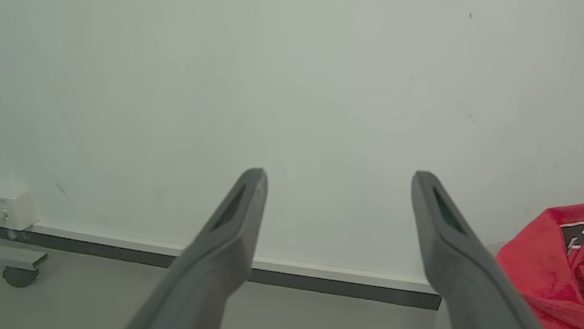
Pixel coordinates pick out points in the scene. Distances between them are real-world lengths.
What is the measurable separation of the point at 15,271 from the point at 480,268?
1.06 m

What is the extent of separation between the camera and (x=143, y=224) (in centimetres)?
91.7

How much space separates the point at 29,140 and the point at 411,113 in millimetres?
863

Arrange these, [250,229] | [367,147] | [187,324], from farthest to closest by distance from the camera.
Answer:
[367,147] → [250,229] → [187,324]

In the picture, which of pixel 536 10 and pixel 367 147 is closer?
pixel 536 10

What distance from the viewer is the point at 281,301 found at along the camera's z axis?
2.680 feet

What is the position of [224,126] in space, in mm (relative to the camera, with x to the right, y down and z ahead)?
(-131, -75, 751)

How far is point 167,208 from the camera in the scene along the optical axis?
2.871 feet

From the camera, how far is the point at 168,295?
0.241ft

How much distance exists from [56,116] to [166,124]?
0.27 m

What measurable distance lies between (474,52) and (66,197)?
958 millimetres

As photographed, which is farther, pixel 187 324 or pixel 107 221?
pixel 107 221

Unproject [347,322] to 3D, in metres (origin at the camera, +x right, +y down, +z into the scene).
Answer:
(0.112, 0.324, 0.753)

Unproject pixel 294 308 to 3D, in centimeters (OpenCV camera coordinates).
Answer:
(0.5, 30.6, 79.8)

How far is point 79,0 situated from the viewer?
2.444 feet

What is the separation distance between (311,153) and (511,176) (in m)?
0.37

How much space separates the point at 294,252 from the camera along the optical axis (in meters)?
0.82

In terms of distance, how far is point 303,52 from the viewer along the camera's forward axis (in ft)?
2.12

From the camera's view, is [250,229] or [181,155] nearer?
[250,229]

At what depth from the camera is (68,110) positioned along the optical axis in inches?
33.62

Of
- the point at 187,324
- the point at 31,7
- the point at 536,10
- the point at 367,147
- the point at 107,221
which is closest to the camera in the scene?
the point at 187,324

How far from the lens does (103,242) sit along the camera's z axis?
0.96 m

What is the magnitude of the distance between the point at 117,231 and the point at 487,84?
0.88 metres
